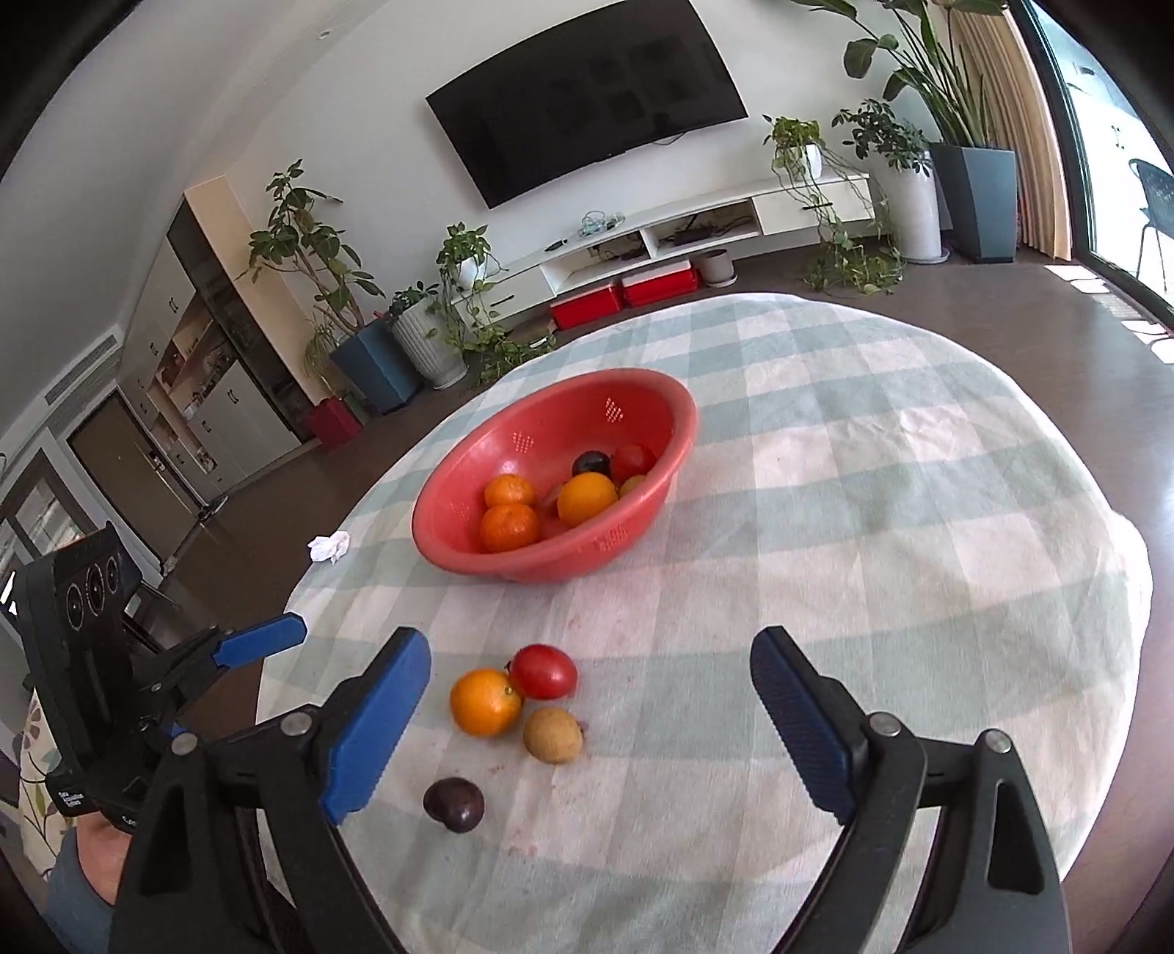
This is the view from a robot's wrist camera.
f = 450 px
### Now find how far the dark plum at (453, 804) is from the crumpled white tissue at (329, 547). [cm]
33.6 cm

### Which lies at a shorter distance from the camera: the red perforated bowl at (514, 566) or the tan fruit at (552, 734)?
The tan fruit

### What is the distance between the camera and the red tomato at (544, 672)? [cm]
20.3 cm

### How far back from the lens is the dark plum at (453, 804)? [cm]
16.9 cm

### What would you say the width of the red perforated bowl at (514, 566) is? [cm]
17.9 cm

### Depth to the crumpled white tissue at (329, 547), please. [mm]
414 mm

